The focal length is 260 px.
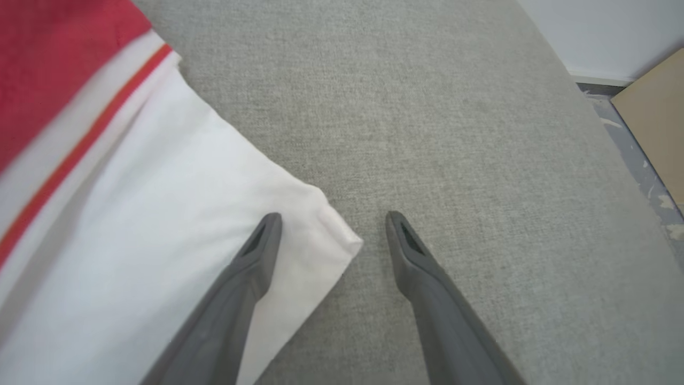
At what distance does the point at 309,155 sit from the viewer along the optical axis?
11.5 cm

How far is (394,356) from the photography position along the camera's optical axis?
95mm

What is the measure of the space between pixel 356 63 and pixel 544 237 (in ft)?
0.43

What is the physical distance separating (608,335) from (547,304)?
0.123 feet

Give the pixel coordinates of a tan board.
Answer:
(654, 101)

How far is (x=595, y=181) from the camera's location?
6.07 inches

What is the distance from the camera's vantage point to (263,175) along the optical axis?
106 mm

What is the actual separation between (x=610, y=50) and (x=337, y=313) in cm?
98.4

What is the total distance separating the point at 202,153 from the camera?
10.3 cm

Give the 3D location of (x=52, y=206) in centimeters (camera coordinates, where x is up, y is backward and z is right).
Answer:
(0.2, -8.2, -9.6)

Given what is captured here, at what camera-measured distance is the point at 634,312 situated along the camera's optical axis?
0.12 metres

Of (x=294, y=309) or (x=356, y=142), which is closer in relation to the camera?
(x=294, y=309)

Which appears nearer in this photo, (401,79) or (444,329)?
(444,329)

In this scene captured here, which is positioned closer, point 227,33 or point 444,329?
point 444,329

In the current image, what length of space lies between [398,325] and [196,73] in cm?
14.0

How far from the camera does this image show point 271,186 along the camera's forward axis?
0.10 m

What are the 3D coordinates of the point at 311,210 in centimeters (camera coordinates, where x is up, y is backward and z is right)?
(0.1, -10.4, -1.2)

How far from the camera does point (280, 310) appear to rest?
93mm
